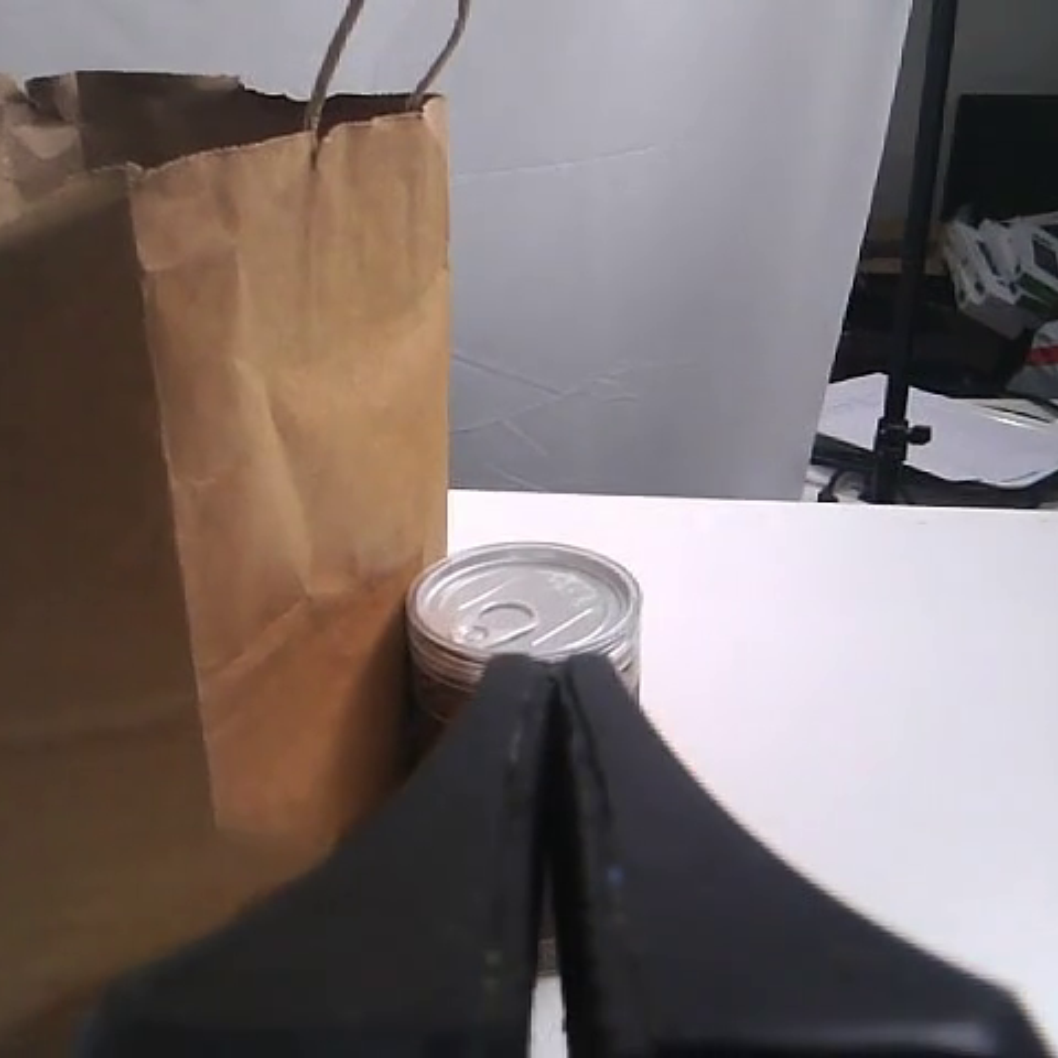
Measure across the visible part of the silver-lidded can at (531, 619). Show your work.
Real size ≈ 7.2 cm
Endpoints: (408, 635), (640, 606)
Size in the image = √((640 - 408)² + (635 - 606)²) = 234 px
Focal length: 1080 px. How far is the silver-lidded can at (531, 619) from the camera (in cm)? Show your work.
Depth = focal length × real size / size in the image = 1080 × 7.2 / 234 = 33.2 cm
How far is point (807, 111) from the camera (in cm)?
92.3
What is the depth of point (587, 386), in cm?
106.3
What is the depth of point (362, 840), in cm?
7.7
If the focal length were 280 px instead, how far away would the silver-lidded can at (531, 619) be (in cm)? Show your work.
Depth = focal length × real size / size in the image = 280 × 7.2 / 234 = 8.6 cm
